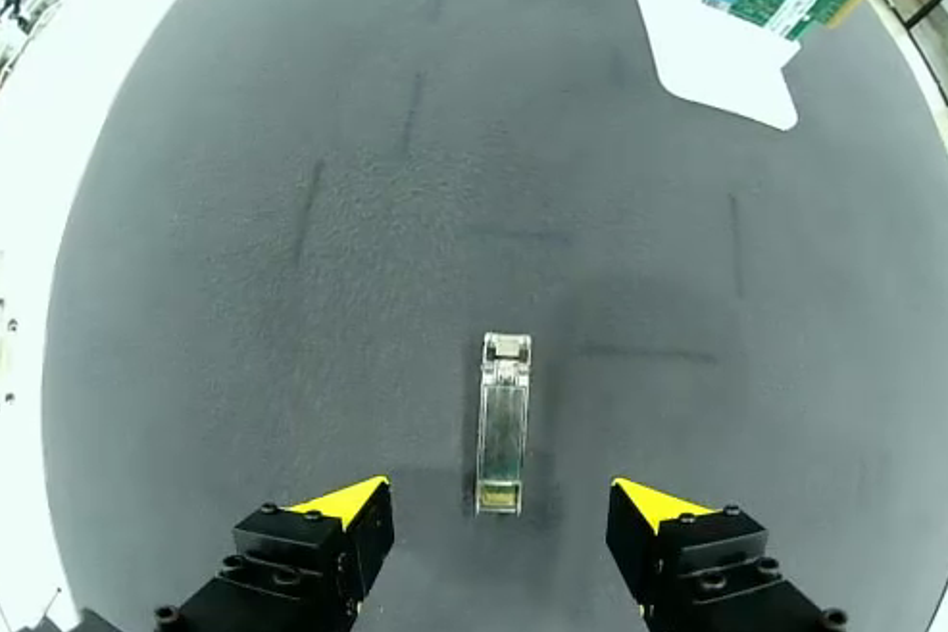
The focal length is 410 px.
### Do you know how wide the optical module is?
About 16 mm

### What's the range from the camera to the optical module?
About 126 mm

